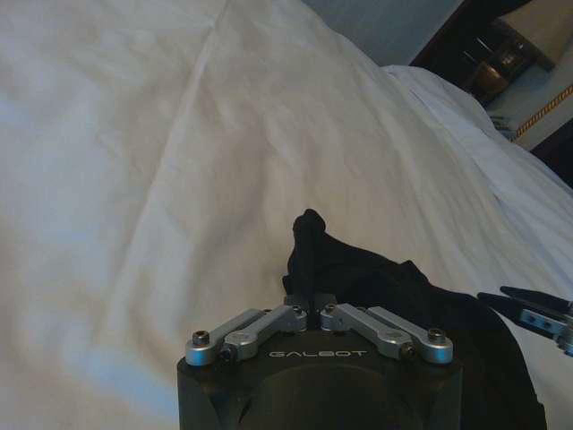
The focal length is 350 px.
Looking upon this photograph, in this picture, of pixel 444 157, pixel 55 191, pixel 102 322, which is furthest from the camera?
pixel 444 157

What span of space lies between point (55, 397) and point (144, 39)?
363 mm

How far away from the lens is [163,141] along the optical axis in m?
0.285

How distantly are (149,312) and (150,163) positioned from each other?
12.1 cm

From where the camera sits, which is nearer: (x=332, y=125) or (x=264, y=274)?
(x=264, y=274)

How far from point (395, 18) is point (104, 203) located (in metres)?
3.469

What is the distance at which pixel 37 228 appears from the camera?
0.622ft

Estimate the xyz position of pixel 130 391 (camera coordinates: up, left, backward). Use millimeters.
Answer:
(-78, 71, -158)

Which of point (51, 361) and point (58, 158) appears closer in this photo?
point (51, 361)

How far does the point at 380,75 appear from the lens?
46.59 inches

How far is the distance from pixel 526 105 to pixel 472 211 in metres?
1.918

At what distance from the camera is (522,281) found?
591 millimetres

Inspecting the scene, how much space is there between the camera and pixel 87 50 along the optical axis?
313 mm

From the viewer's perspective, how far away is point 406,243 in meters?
0.438

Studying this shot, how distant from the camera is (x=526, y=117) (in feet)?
6.790

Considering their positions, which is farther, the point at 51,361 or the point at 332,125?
the point at 332,125

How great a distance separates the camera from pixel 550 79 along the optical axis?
2041 mm

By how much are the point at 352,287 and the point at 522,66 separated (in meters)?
2.656

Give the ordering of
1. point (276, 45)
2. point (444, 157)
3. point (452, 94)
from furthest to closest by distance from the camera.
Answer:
point (452, 94) → point (444, 157) → point (276, 45)

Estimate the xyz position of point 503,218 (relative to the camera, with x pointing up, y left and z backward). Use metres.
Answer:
(0.003, -0.494, -0.804)

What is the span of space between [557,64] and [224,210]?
2.546 m

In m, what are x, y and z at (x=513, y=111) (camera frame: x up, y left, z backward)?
(0.667, -1.394, -2.166)

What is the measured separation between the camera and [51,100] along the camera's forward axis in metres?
0.251
